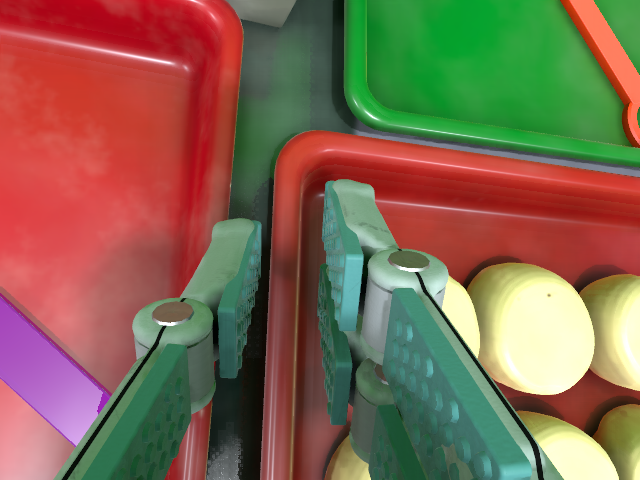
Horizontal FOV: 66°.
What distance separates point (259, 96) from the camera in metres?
0.205

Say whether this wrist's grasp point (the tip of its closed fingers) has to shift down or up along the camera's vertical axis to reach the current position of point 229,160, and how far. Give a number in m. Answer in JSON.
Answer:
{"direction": "up", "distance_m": 0.037}

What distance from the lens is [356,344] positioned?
0.366 feet

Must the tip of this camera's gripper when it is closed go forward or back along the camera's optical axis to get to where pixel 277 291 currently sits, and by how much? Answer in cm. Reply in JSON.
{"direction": "forward", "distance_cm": 3.3}

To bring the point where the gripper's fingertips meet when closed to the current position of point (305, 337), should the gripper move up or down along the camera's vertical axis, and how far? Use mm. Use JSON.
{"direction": "down", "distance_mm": 28}

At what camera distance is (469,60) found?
0.236m

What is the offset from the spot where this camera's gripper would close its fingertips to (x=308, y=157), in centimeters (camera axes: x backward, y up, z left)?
(-4.4, 4.0, -0.4)

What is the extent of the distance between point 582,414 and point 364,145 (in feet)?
0.517

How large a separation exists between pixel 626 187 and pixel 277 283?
0.162 meters

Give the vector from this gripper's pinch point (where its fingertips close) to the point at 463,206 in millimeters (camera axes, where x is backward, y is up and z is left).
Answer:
(-88, 25, -72)

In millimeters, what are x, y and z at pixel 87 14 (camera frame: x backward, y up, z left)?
(-174, 80, 83)

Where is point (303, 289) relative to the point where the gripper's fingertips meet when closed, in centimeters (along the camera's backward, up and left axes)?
(-6.2, -0.9, -0.1)

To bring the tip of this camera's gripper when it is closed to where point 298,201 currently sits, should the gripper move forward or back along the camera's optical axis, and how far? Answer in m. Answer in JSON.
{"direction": "forward", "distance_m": 0.041}

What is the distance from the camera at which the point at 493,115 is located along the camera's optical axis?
0.769ft

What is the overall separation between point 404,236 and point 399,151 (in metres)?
0.041

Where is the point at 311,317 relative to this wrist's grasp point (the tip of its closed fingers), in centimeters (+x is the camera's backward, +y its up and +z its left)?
(-6.2, -2.0, -0.5)

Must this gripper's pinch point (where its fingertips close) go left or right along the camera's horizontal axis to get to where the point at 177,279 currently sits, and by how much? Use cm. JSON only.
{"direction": "left", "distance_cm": 4.3}

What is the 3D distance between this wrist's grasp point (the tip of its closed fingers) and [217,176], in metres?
0.053

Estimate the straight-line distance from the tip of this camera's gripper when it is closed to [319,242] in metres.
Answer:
0.069

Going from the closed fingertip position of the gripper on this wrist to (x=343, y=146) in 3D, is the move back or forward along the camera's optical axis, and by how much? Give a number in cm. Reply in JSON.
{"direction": "forward", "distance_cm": 4.9}
